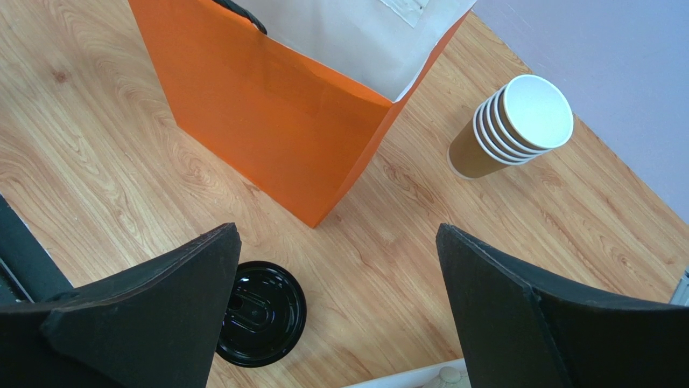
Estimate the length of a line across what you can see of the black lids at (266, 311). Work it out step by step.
Real span ≈ 8.8 cm
Opposite edges: (251, 367), (279, 266)
Span in the image = sqrt((279 - 251)^2 + (367 - 266)^2) = 105 px
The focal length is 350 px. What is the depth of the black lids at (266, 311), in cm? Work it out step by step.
Distance from the camera = focal length * real span / span in the image = 350 * 8.8 / 105 = 29.3 cm
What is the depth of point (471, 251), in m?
0.11
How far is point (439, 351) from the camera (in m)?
0.41
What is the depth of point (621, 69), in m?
0.50
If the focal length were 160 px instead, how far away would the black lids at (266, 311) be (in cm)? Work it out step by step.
Distance from the camera = focal length * real span / span in the image = 160 * 8.8 / 105 = 13.4 cm
